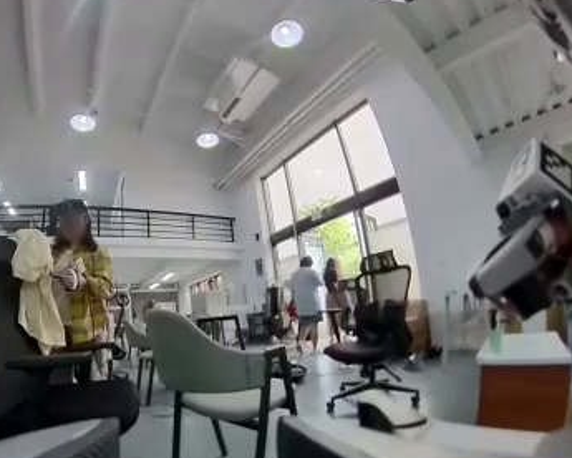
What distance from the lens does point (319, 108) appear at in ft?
17.06

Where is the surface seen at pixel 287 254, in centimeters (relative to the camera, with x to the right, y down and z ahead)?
(5.0, 60.2, 608.4)

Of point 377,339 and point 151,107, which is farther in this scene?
point 151,107

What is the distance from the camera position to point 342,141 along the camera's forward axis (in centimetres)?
523.2

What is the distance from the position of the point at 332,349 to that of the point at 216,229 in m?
5.49

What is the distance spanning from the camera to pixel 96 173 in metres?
5.26

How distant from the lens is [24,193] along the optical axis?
4.74 meters

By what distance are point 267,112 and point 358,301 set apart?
5068 mm

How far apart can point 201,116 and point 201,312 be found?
5483 mm

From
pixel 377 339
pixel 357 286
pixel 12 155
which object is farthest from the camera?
pixel 12 155

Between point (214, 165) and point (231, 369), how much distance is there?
730.5 centimetres

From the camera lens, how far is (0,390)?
298mm

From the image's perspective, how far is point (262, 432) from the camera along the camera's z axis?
0.59 meters

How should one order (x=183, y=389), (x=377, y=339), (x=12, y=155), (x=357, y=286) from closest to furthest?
(x=183, y=389) → (x=377, y=339) → (x=357, y=286) → (x=12, y=155)

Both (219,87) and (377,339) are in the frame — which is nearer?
(377,339)

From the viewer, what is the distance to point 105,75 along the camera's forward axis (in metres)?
4.21

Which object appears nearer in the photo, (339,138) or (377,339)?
(377,339)

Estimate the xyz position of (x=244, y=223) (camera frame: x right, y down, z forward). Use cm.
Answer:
(-109.4, -17.5, 681.2)

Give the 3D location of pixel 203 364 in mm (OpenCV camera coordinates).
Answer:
(-215, 377, 598)

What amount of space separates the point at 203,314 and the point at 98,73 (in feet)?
17.37

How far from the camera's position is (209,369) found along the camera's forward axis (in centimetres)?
59.8

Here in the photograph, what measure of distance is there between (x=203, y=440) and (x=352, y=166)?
499.3cm

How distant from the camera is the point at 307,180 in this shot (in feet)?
19.49
